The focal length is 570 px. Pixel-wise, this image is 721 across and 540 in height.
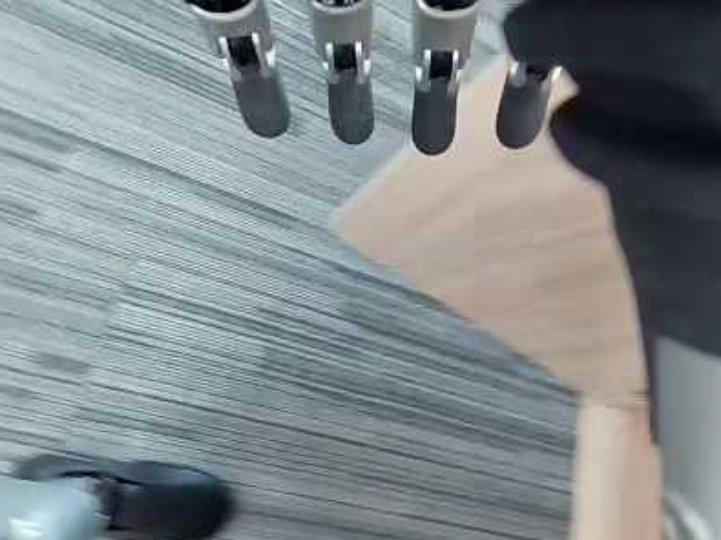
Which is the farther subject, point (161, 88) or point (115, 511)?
point (161, 88)

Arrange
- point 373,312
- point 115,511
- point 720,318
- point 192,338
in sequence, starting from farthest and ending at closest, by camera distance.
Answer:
1. point 373,312
2. point 192,338
3. point 115,511
4. point 720,318

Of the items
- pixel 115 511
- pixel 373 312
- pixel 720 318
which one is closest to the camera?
pixel 720 318

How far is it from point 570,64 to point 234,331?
0.53m

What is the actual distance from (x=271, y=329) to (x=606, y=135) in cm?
53.9

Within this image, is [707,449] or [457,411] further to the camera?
[457,411]

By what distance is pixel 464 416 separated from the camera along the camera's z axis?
666 mm

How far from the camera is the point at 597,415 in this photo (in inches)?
29.92

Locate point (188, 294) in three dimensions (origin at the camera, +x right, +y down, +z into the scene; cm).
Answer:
(-16.6, 2.4, 55.4)

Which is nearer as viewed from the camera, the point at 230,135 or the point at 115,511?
the point at 115,511

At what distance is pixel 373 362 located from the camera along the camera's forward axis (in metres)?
0.63

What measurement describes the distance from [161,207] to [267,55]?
1.460ft

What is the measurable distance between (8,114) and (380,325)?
0.41 metres

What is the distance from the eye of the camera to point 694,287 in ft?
0.20

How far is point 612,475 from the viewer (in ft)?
2.41

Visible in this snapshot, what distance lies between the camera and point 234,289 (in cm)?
57.4

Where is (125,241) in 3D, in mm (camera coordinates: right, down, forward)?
(-220, -27, 538)

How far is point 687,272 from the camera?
62 mm

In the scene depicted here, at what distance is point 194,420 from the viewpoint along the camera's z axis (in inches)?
21.07

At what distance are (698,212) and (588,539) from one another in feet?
2.61

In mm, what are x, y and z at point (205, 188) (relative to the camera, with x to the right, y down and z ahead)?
(-157, -82, 579)

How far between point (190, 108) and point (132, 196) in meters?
0.11

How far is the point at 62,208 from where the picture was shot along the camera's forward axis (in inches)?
20.53
